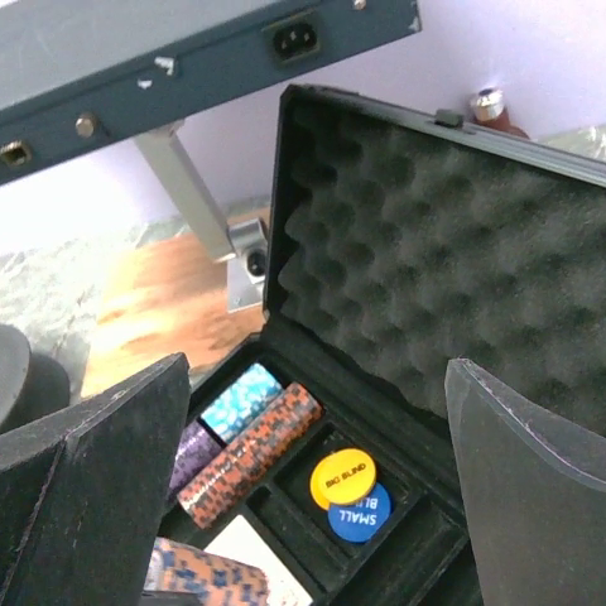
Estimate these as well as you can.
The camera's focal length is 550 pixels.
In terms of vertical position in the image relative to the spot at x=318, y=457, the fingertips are further up.
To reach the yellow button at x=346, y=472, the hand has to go right.
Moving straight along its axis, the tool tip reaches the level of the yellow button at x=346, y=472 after 9.3 cm.
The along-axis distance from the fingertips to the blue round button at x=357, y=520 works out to 5.6 cm.
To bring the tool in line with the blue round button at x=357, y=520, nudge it right.
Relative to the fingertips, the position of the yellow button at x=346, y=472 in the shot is lower.
